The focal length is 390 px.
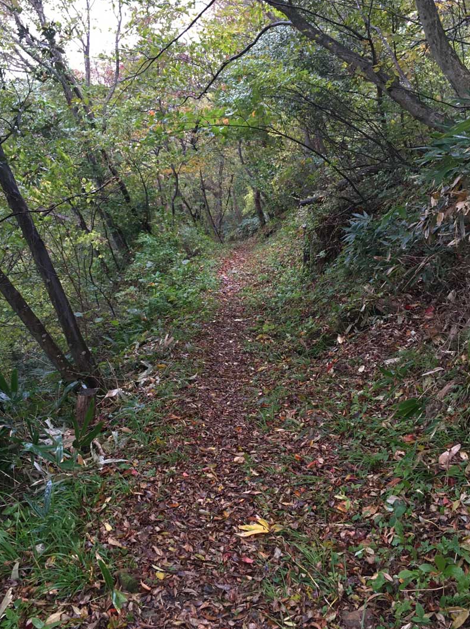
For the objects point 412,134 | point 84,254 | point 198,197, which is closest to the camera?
point 412,134

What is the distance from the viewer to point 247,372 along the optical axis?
5324 mm

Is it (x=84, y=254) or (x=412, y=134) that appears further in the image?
(x=84, y=254)

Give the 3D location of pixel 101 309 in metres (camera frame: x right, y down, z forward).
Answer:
(-2.92, -0.12, 8.47)

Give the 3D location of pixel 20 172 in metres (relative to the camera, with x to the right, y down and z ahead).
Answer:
(-3.00, -1.98, 5.41)

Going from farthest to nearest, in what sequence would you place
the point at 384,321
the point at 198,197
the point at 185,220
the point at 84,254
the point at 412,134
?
the point at 198,197 → the point at 185,220 → the point at 84,254 → the point at 412,134 → the point at 384,321

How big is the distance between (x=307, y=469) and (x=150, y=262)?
8.10 meters

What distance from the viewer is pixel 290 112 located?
690 centimetres

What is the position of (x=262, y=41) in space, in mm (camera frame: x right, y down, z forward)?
(666, -6617, 9411)

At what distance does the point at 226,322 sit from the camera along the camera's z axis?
7.23m

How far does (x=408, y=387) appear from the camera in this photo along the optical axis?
3646 mm

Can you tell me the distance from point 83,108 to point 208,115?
260 inches

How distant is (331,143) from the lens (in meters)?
6.82

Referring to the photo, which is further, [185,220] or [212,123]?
[185,220]

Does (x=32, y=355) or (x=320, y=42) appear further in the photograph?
(x=32, y=355)

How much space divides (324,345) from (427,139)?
3571 mm

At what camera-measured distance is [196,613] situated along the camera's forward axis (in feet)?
7.78

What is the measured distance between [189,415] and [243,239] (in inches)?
748

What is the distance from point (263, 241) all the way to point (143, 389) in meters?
13.2

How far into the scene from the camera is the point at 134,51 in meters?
5.45

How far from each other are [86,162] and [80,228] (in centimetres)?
321

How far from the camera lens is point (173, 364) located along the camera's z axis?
543cm

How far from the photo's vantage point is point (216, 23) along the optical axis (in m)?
7.04
